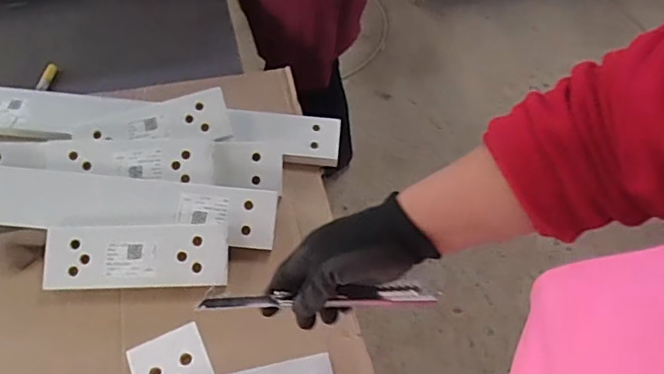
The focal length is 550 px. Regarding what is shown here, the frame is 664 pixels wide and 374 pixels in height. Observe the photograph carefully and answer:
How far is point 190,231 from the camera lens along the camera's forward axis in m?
0.627

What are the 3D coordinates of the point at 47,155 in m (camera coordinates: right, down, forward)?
(-0.345, -0.038, 0.656)

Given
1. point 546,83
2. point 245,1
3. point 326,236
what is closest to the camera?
point 326,236

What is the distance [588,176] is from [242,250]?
398mm

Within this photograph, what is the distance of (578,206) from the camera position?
0.385 meters

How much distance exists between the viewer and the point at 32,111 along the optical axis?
73.7 cm

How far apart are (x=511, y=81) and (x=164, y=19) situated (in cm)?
125.4

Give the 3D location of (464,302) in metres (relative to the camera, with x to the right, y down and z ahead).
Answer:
(0.320, 0.280, 1.363)

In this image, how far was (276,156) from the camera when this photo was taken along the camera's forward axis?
0.733 metres

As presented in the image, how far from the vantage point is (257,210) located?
0.661 m

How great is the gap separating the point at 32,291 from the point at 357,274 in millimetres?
398

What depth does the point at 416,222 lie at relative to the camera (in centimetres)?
42.8

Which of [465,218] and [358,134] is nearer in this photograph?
[465,218]

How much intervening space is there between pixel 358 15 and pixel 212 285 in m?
0.666

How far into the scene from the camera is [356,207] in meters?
1.535

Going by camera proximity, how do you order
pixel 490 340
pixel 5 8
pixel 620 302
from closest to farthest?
pixel 620 302 → pixel 5 8 → pixel 490 340

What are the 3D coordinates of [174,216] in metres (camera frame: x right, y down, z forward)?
(-0.185, 0.035, 0.644)

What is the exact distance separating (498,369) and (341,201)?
56.3 centimetres

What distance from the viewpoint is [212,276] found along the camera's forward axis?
62.2cm

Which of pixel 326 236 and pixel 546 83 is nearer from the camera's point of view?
pixel 326 236

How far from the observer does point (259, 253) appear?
65.1cm

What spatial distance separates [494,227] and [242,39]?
2.797 ft

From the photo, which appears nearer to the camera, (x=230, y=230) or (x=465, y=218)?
(x=465, y=218)
